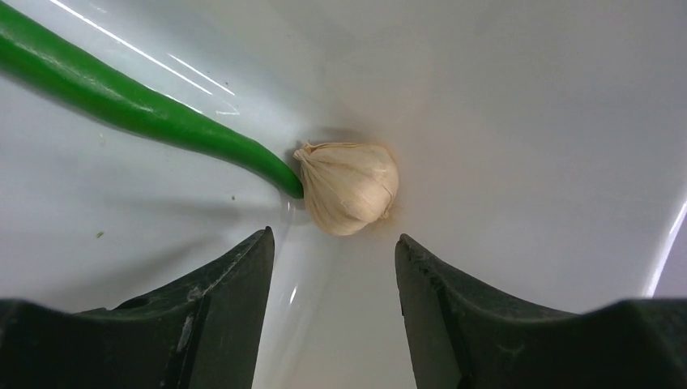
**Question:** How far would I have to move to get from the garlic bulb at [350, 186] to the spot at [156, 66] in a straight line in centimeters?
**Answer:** 8.7

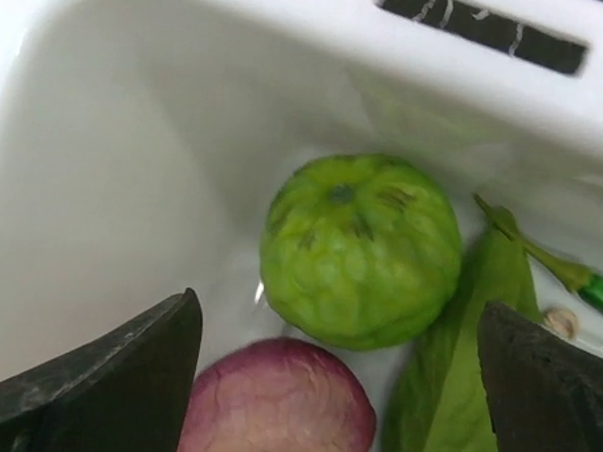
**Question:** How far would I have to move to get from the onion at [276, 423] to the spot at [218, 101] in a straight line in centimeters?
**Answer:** 10.9

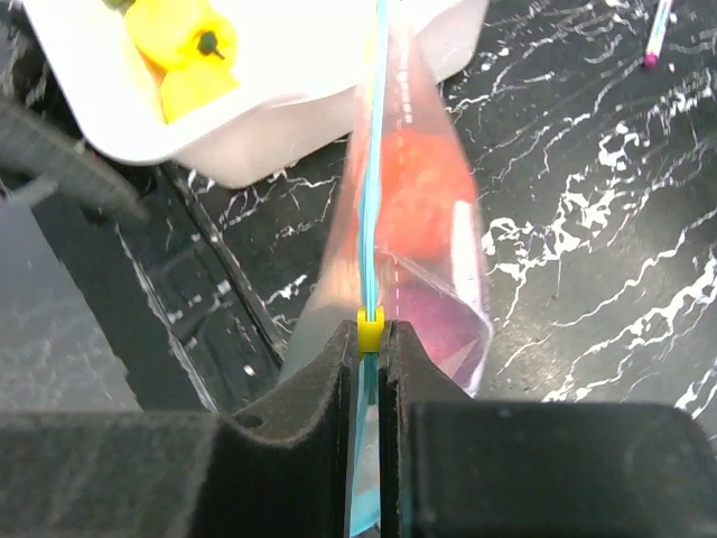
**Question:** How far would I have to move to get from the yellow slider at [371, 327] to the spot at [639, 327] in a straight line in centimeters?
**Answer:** 32.1

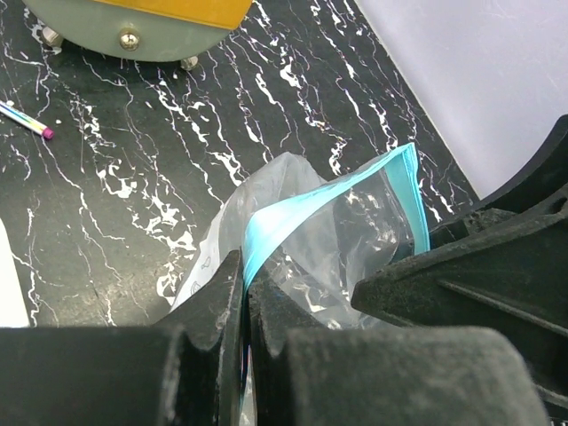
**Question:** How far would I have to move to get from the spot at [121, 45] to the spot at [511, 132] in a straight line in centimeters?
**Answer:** 58.6

